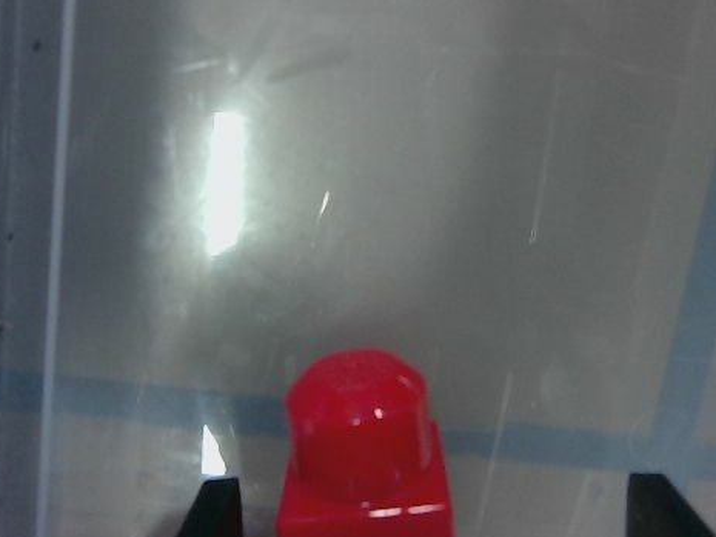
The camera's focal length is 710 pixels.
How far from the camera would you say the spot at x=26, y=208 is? 14.6 cm
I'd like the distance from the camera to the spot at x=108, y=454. 16.2 cm
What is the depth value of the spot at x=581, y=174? 14.4 cm
